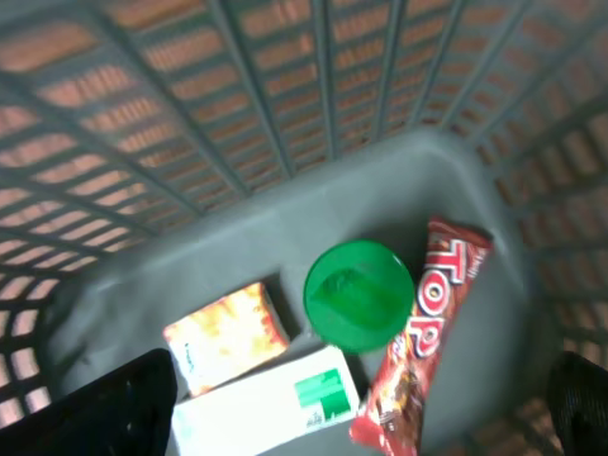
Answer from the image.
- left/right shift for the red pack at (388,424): 2 cm right
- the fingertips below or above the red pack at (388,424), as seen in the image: above
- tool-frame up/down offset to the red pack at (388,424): 19 cm down
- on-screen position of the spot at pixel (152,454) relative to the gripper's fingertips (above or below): below
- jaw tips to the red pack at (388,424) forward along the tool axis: 14 cm
